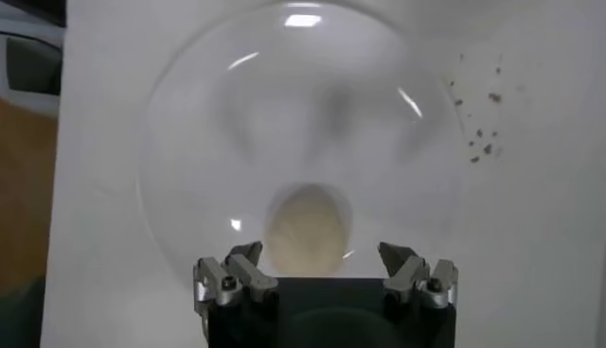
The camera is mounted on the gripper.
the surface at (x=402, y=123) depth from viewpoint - 315 millimetres.
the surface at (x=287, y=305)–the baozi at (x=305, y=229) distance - 163 millimetres.
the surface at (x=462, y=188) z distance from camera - 328 millimetres.
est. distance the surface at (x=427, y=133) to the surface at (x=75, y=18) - 364 millimetres.
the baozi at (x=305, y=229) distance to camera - 306 millimetres.
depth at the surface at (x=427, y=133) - 315 millimetres.
